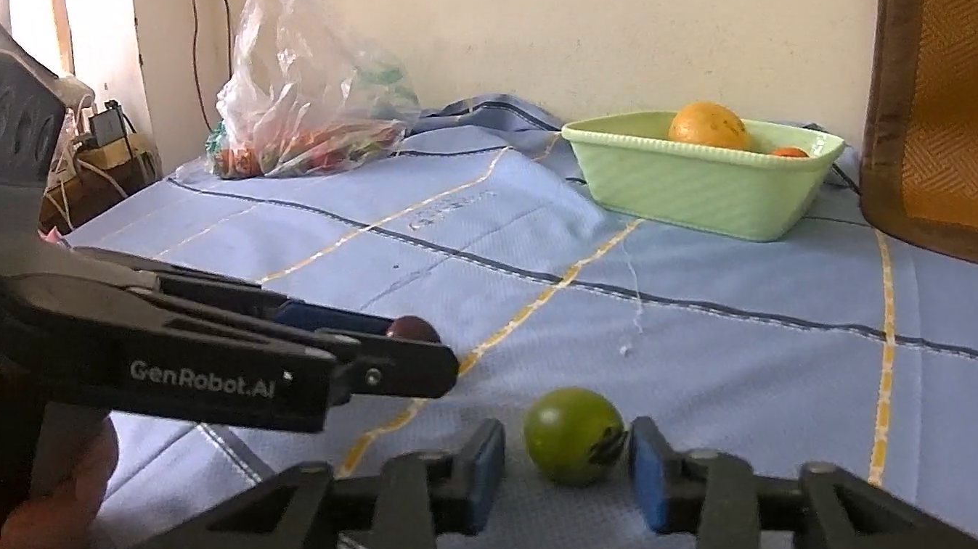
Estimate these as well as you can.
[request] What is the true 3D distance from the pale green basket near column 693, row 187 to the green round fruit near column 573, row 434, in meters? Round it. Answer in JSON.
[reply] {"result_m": 0.21}
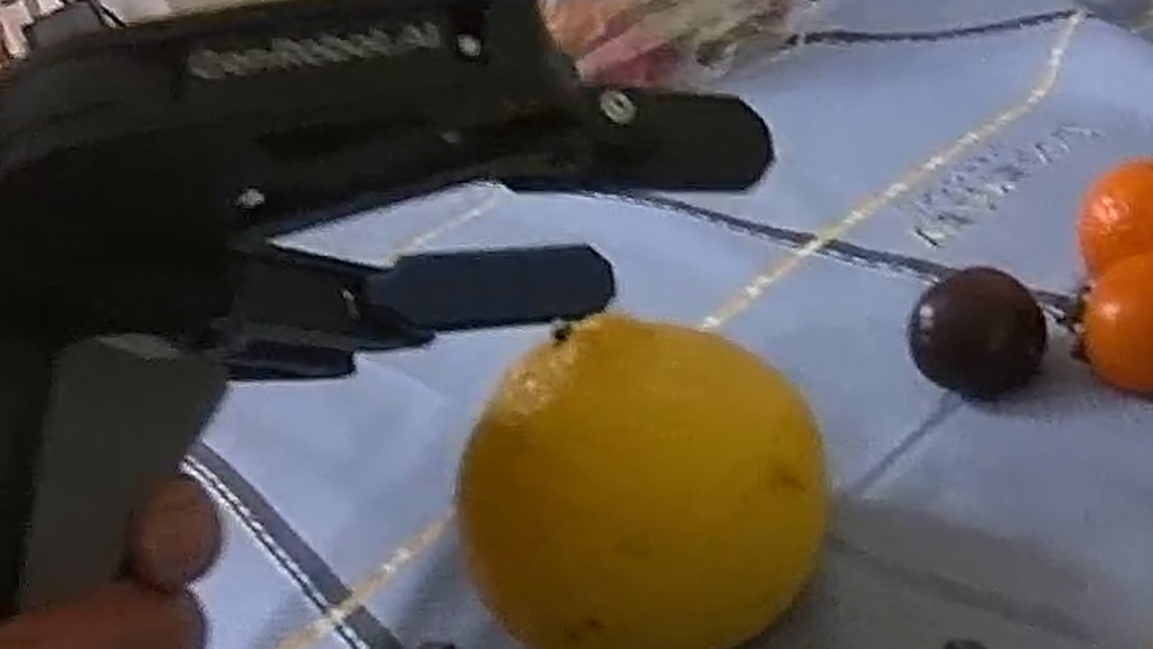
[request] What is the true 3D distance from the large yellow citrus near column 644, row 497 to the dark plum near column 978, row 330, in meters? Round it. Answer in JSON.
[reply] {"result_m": 0.09}
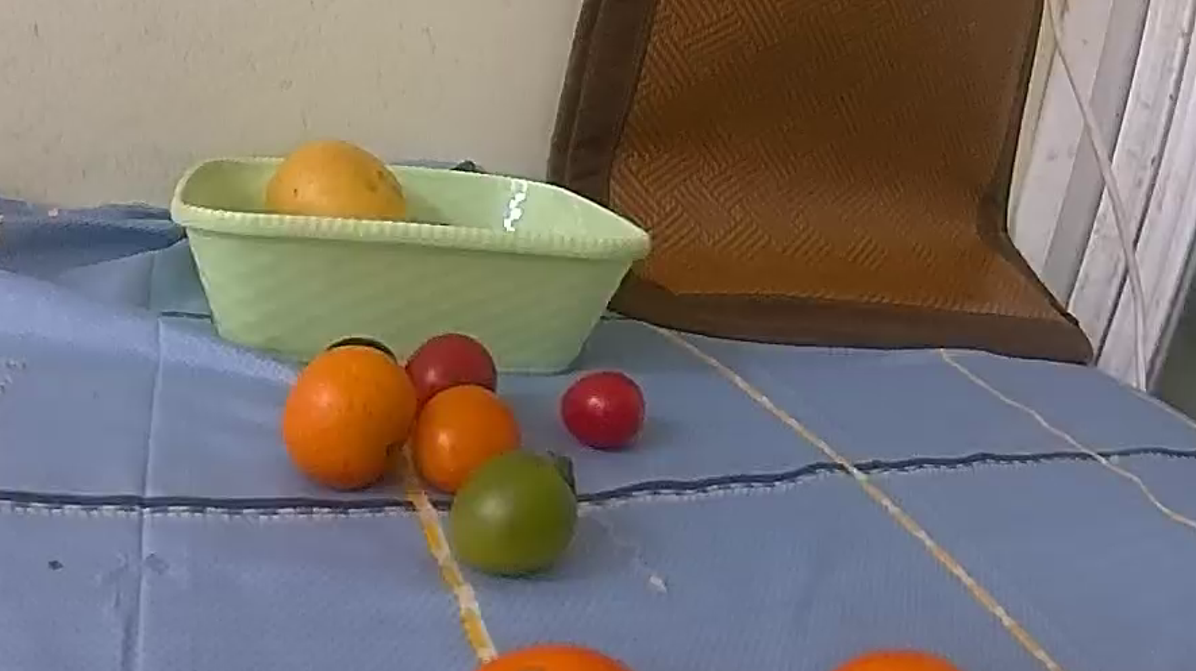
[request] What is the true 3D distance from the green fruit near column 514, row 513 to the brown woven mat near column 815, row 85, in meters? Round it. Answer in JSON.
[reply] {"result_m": 0.44}
